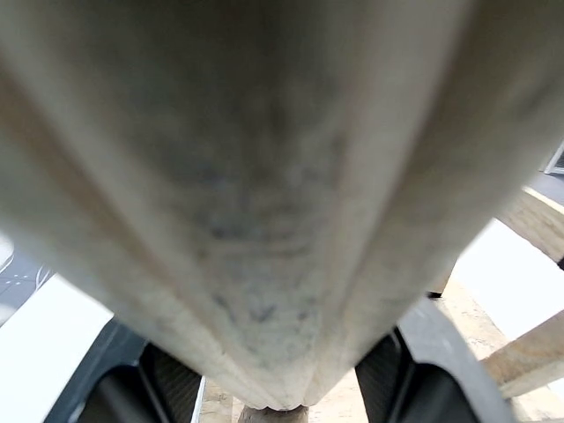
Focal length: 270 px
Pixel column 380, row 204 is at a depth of 0.042 m.
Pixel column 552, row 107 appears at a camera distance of 0.033 m.
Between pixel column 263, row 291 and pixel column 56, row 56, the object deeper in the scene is pixel column 263, row 291.
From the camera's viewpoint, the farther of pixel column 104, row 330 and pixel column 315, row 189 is pixel column 104, row 330.
